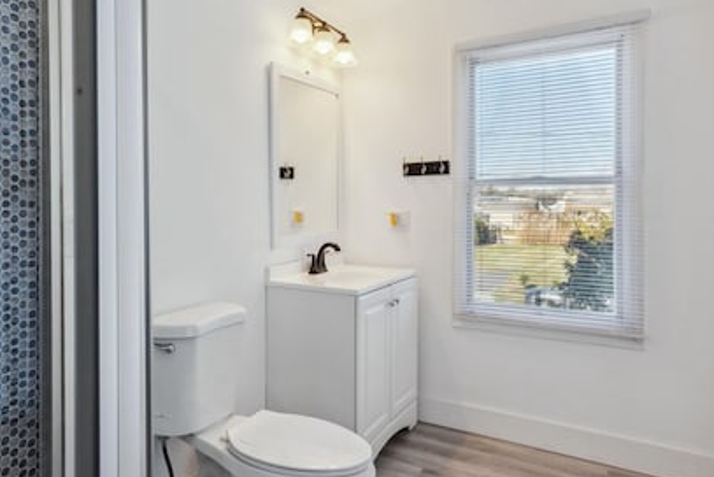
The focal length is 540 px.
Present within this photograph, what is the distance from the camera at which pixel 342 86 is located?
318 cm

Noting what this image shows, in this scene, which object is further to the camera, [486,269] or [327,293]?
[486,269]

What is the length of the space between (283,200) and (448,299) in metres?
1.05

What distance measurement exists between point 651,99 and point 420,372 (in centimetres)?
175

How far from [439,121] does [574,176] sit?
2.35ft

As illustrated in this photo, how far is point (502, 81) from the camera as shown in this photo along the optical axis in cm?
286

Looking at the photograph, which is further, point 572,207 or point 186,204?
point 572,207

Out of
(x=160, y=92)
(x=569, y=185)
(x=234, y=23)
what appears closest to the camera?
(x=160, y=92)

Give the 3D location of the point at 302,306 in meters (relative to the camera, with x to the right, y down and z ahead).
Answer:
(-0.26, 0.31, 2.47)

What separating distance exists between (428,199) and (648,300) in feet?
3.62

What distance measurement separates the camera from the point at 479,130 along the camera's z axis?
2916 mm

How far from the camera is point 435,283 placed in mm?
3028

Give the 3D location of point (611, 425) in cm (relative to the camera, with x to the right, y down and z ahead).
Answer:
(116, 86, 274)

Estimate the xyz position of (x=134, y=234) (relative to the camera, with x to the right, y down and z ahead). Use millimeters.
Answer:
(-317, -6, 728)

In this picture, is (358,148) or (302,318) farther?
(358,148)

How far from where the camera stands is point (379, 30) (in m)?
3.08

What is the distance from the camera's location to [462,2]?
2.89m

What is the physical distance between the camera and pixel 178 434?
178 centimetres

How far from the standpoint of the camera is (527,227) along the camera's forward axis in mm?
2855

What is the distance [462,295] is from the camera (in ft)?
9.75

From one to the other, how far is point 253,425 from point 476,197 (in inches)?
67.3

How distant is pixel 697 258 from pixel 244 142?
2037mm

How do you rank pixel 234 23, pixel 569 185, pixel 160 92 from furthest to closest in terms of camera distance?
pixel 569 185
pixel 234 23
pixel 160 92
